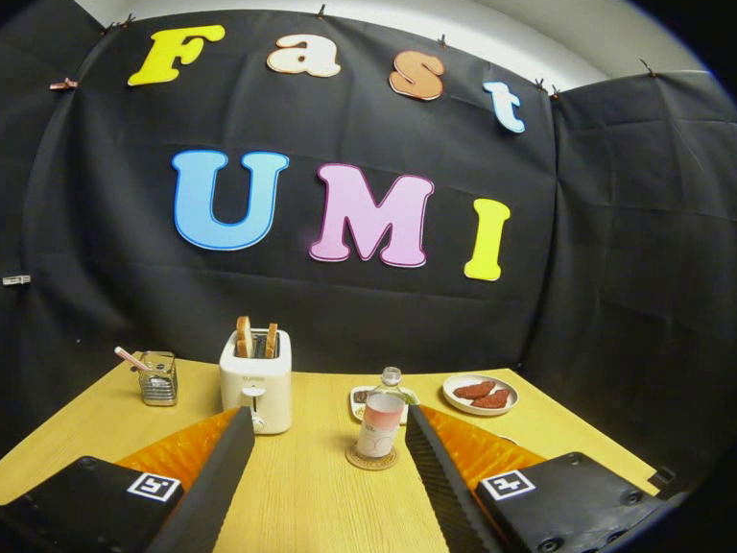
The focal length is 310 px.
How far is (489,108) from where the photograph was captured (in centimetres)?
98.9

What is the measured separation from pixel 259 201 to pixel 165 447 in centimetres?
77.9

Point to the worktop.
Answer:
(309,519)

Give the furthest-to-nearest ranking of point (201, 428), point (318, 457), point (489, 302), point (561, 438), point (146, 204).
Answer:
point (489, 302) → point (146, 204) → point (561, 438) → point (318, 457) → point (201, 428)

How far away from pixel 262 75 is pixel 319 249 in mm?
644

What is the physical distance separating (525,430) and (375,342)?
525 mm

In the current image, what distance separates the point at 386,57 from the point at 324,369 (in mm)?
1204

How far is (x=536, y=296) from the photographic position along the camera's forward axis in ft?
3.786

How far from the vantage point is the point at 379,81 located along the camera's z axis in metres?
0.834

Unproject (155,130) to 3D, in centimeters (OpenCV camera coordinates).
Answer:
(-58.2, -48.5, 64.2)

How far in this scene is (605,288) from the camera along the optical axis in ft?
3.088

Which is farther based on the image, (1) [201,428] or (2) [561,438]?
(2) [561,438]

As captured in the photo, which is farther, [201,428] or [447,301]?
[447,301]

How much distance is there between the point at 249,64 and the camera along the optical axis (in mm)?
694

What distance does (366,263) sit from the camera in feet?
2.903

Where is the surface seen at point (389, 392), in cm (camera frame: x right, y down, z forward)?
(3.4, 19.7, 44.0)

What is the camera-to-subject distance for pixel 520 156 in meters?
1.052

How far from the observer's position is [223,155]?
720mm

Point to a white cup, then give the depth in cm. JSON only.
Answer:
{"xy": [377, 433], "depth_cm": 42.8}
